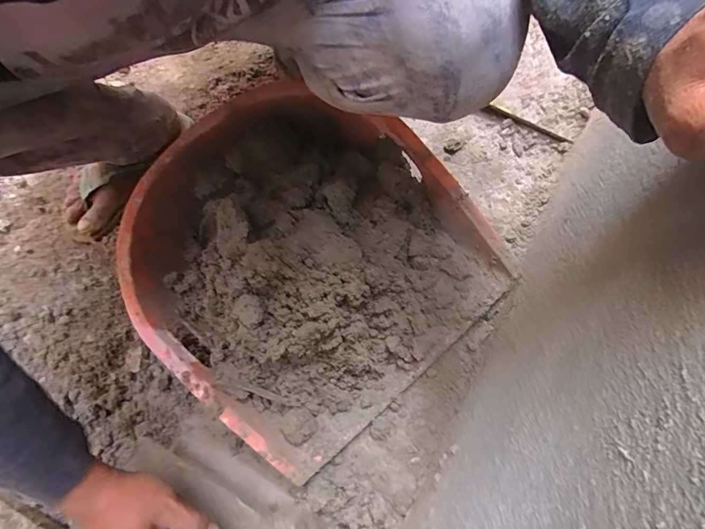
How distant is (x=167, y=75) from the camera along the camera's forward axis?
2.543 feet

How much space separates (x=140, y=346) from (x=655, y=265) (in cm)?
61.2

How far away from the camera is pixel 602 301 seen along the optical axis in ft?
0.826

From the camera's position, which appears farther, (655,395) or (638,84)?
(638,84)

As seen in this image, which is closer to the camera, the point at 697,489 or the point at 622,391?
the point at 697,489

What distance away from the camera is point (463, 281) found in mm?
528

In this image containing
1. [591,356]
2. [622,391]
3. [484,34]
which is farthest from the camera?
[484,34]

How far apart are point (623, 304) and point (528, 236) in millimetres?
371

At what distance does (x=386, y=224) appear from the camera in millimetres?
513

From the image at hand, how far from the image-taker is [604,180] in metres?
0.380

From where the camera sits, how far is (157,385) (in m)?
0.567

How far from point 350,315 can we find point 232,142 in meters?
0.273

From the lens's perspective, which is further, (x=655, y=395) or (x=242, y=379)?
(x=242, y=379)

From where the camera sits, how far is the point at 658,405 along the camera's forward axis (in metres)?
0.158

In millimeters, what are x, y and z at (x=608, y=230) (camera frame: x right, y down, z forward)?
(199, -26, 309)

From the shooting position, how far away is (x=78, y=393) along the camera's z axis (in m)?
0.575

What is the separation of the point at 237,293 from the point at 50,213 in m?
0.436

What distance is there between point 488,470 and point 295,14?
0.393m

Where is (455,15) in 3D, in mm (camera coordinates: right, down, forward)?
(66, -157, 256)

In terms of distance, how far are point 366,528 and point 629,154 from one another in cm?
46.7

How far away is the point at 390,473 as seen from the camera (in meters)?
0.489

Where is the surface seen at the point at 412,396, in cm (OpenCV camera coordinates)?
(7.9, 17.0, 52.4)

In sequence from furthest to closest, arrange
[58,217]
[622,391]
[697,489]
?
[58,217] > [622,391] > [697,489]
